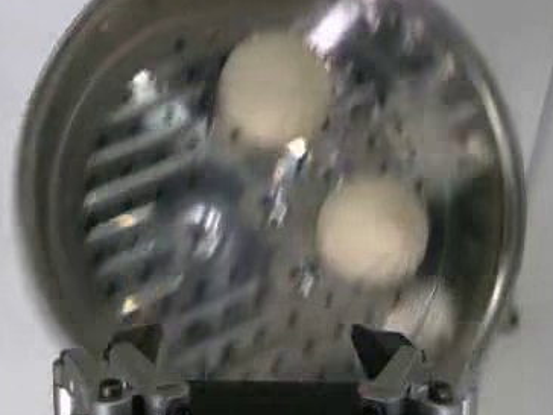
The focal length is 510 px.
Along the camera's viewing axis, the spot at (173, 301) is 321 mm out.
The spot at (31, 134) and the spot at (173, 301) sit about 136 mm from each other.
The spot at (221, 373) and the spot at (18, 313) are 223 mm apart.
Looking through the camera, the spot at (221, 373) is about 324 mm away.
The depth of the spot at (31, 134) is 247 mm.
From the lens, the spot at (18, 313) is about 432 mm away.
